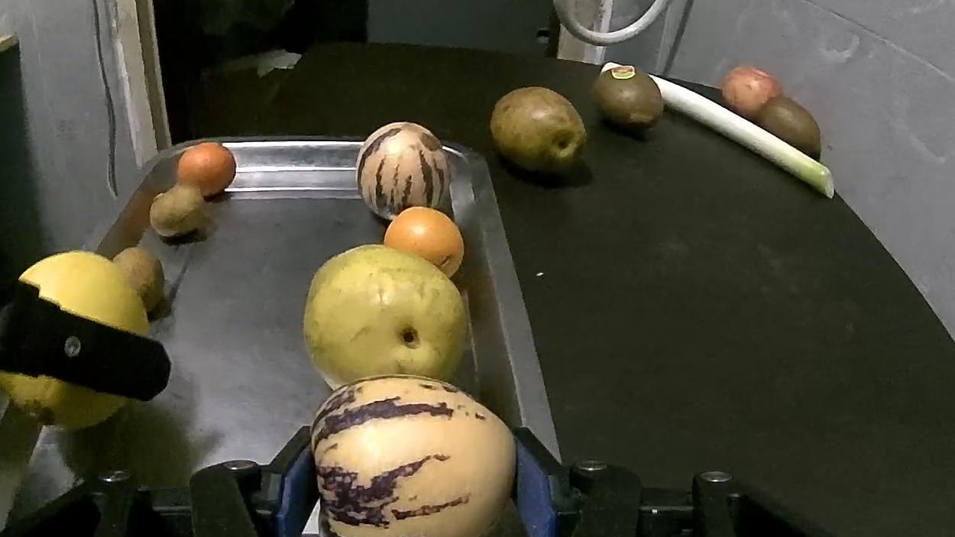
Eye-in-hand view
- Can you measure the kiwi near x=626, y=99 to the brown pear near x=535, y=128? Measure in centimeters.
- 13.1 cm
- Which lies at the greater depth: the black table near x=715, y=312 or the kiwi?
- the kiwi
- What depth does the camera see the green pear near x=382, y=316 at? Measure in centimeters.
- 17.1 cm
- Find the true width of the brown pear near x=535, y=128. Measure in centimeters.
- 6.1 cm
